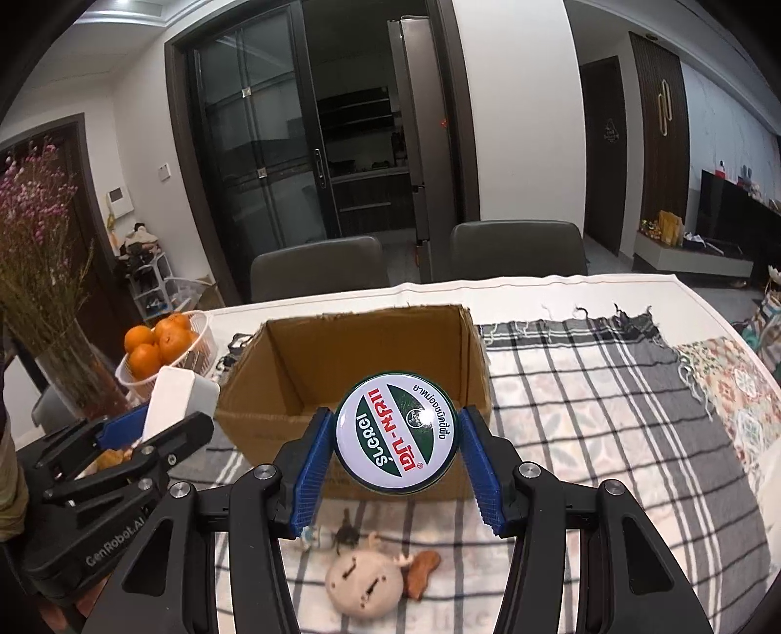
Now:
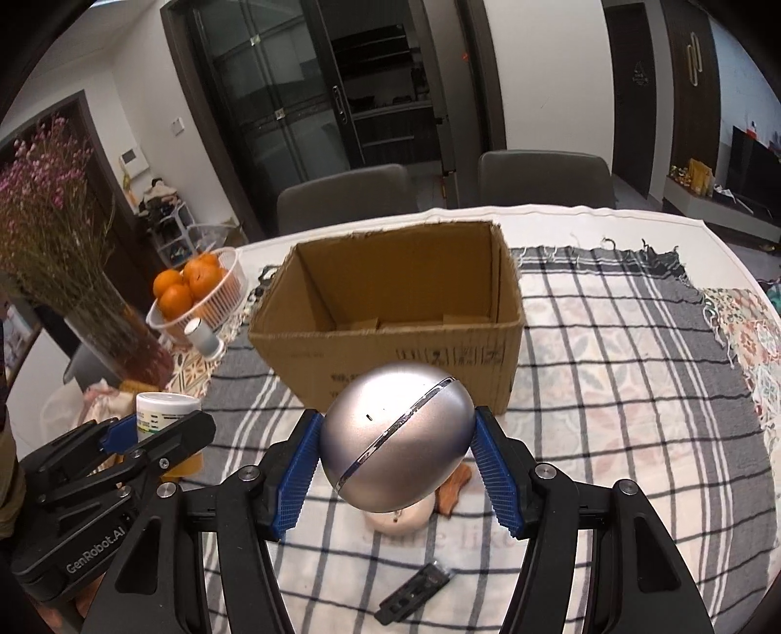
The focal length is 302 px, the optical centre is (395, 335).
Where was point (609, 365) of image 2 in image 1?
[582, 440]
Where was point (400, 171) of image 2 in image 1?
[374, 244]
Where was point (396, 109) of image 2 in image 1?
[374, 175]
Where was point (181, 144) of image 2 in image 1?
[166, 191]
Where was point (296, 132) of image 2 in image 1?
[276, 193]
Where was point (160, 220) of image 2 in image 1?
[139, 267]
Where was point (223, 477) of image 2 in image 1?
hidden
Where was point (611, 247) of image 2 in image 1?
[584, 316]
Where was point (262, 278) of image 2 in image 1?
[232, 346]
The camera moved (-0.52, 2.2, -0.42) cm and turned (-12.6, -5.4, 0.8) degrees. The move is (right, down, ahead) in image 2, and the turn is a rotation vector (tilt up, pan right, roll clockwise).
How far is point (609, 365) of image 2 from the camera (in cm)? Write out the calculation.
In image 1: (582, 440)
Lens distortion: too large to triangulate
Depth by eye ≈ 30.2 cm
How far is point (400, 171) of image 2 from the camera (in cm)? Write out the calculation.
In image 1: (374, 244)
Lens distortion: too large to triangulate
Depth by eye ≈ 61.8 cm
